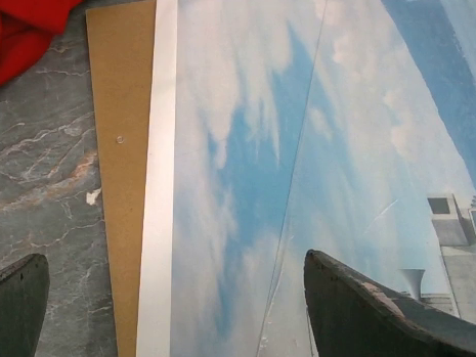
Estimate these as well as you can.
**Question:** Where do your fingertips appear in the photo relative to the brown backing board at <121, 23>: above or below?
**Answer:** below

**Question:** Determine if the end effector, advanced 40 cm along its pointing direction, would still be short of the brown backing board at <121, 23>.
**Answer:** no

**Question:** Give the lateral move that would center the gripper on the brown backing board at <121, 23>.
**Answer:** 3.6 cm to the left

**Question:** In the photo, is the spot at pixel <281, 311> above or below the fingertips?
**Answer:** below

